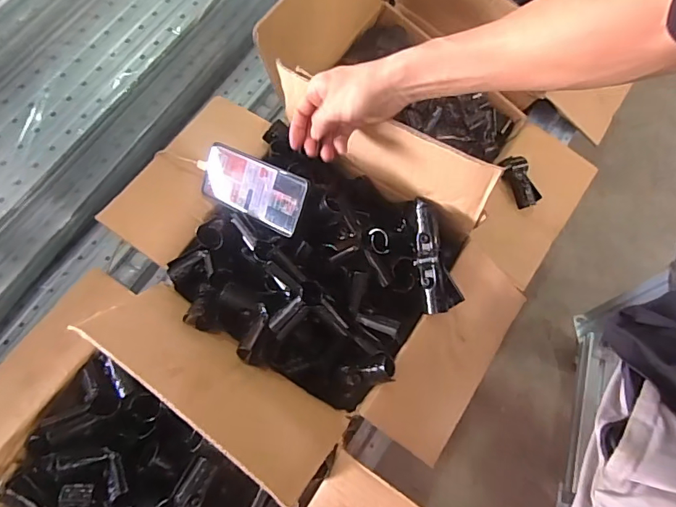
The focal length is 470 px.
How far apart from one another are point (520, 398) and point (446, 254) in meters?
0.402

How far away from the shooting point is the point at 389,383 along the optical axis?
1.849 feet

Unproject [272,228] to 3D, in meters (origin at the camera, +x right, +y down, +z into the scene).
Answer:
(-0.084, -0.032, 0.604)

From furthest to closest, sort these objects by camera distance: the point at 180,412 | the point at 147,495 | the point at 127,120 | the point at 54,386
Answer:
1. the point at 127,120
2. the point at 54,386
3. the point at 147,495
4. the point at 180,412

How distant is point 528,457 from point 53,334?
0.759 metres

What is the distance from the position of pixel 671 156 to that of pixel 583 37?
2.692ft

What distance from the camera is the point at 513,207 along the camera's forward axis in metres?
0.731

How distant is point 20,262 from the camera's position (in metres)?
0.779

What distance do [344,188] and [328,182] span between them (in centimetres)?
2.4

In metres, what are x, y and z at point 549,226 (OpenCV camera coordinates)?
(0.323, -0.041, 0.731)

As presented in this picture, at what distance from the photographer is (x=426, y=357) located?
586 millimetres

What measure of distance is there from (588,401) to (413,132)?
49.7cm

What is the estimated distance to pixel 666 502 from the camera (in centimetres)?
33.1

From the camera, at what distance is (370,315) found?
1.898 ft

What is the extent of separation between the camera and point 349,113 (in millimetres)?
480

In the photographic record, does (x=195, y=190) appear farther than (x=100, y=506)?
Yes

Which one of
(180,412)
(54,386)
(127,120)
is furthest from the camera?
(127,120)

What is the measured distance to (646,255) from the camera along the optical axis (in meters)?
0.953

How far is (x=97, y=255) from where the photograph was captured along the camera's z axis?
839 mm

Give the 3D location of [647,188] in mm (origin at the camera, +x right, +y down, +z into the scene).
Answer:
(647, -137, 1003)

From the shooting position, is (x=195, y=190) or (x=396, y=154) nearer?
(x=396, y=154)

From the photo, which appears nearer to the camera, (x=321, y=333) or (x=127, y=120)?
(x=321, y=333)

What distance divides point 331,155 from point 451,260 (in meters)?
0.202
